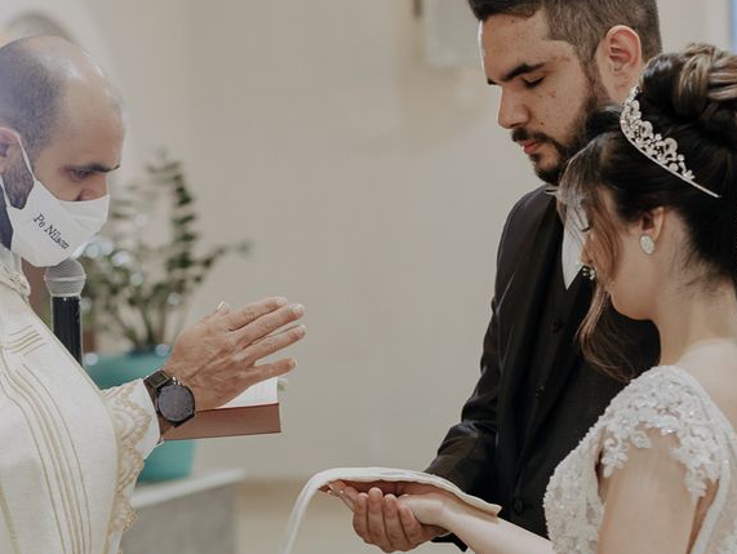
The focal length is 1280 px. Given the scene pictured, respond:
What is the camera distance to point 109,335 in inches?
265

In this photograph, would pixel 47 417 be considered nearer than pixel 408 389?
Yes

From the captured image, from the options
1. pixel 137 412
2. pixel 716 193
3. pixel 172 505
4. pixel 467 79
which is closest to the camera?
pixel 716 193

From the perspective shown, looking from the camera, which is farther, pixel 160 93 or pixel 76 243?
pixel 160 93

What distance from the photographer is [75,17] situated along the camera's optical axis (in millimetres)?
7072

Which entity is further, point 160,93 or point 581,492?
point 160,93

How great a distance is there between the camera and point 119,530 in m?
2.31

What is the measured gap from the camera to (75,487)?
222 cm

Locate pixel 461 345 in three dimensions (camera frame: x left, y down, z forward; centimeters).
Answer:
(-57, 42, 779)

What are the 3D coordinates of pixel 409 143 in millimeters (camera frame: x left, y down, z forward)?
(-254, -818, 7882)

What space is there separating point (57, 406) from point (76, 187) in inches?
19.3

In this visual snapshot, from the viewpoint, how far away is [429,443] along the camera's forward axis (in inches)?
308

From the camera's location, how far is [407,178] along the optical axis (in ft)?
25.9

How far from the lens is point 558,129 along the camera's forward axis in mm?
2561

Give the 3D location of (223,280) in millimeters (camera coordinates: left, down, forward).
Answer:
(941, 25, 8337)

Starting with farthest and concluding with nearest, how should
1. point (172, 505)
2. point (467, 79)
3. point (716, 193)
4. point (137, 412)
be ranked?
1. point (467, 79)
2. point (172, 505)
3. point (137, 412)
4. point (716, 193)

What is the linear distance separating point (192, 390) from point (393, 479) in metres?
0.43

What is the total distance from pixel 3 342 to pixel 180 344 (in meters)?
0.38

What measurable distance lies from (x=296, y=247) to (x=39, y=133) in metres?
5.72

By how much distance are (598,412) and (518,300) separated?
314mm

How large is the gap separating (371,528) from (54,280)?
76 cm

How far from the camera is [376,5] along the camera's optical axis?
315 inches

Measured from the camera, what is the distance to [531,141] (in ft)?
8.54
